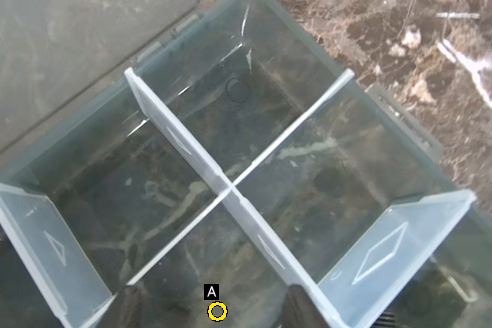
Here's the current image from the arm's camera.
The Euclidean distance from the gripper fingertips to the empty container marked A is 0.076m.
